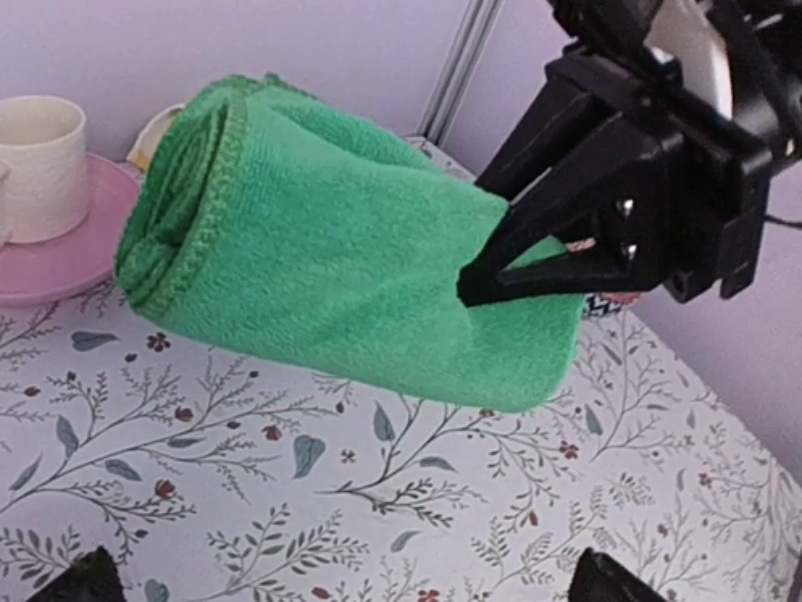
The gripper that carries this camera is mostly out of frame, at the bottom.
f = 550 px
For alignment with the green towel at x=294, y=234, the direction of travel is left.
The Euclidean distance from the gripper fingertips to the pink saucer at x=25, y=275 is 35.7 cm.
